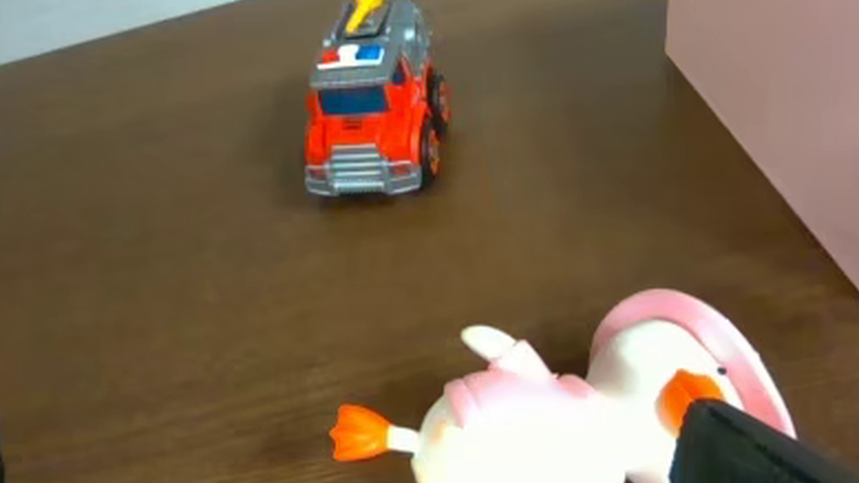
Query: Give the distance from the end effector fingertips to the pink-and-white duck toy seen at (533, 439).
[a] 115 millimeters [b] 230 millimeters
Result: a
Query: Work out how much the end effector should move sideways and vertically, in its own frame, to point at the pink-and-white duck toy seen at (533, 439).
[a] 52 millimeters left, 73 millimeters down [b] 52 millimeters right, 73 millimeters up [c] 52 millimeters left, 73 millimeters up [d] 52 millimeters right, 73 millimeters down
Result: d
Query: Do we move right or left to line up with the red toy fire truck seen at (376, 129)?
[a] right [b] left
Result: a
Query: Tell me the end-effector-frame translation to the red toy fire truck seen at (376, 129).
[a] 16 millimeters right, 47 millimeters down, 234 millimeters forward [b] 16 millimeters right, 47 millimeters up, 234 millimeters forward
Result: a
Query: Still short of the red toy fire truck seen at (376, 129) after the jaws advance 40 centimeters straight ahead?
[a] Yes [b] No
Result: b
